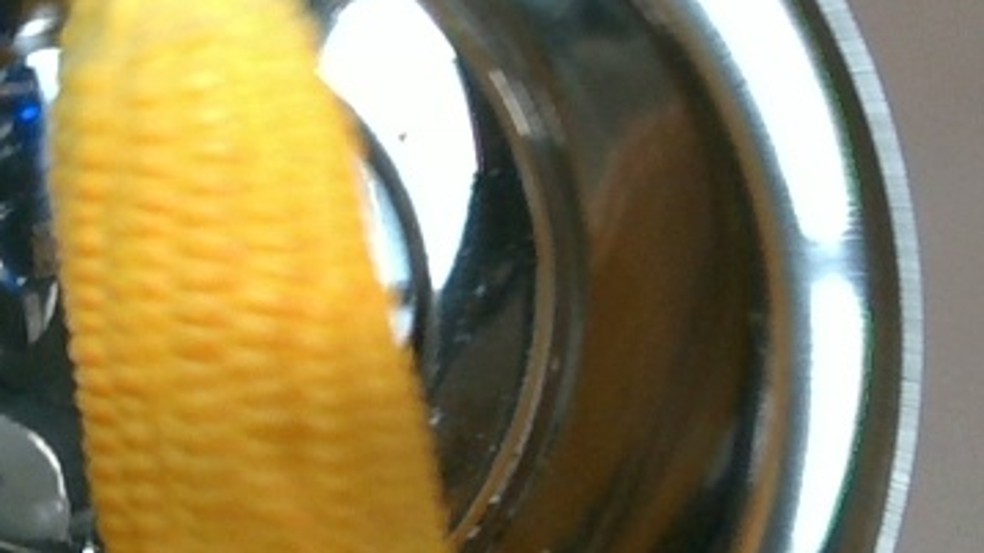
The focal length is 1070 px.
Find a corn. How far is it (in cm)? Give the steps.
Location: (259, 452)
Edges: (75, 367), (389, 310)
Span in the image = sqrt((389 - 75)**2 + (367 - 310)**2) = 319 px
Physical span ~ 4.8 cm
Distance from the camera = focal length * physical span / span in the image = 1070 * 4.8 / 319 = 16.1 cm
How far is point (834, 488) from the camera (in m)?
0.181
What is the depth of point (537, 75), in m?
0.220
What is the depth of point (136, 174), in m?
0.156
